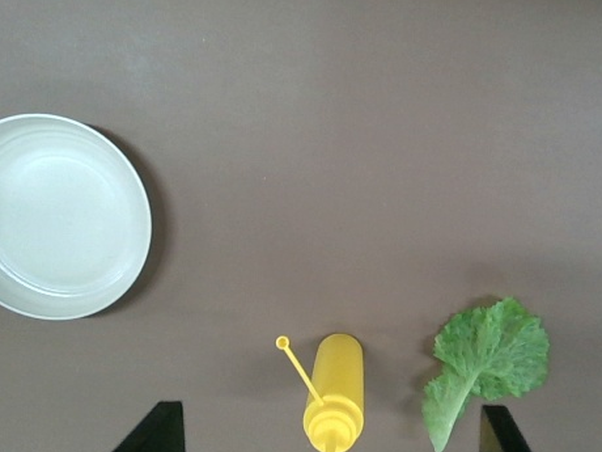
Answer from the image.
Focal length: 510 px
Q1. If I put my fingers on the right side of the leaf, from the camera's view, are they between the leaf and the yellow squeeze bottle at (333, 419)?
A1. No.

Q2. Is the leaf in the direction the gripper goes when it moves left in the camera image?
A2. No.

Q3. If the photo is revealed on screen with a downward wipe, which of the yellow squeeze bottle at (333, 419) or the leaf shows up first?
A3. The leaf.

